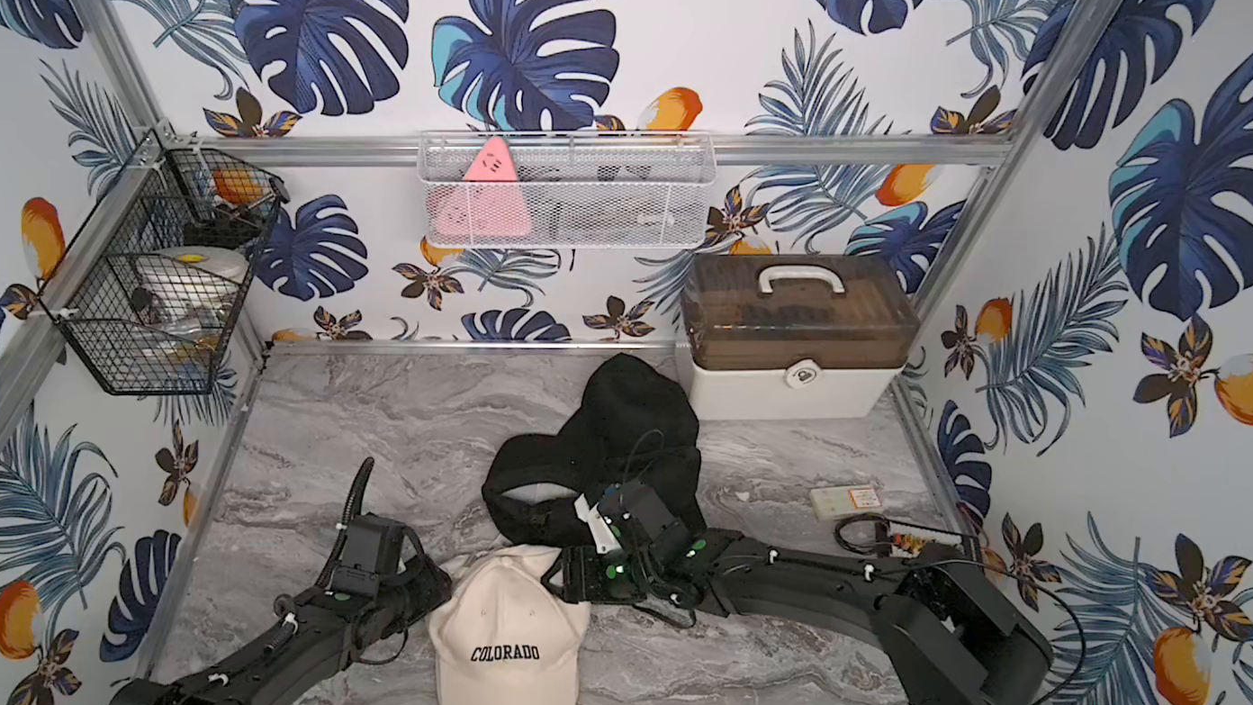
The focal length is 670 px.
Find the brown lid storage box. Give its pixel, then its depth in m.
(830, 336), 1.045 m
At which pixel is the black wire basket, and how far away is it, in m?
(149, 303), 0.858 m
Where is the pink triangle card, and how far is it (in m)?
(490, 200), 0.891 m
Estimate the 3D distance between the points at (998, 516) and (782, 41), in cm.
74.1
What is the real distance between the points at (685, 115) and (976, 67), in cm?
37.2
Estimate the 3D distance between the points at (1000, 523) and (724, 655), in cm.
47.7
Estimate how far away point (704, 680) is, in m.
0.869
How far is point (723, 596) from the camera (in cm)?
63.8
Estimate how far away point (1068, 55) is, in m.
0.837
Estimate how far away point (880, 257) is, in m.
1.096
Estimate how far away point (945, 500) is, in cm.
107.9
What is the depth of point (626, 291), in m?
1.185
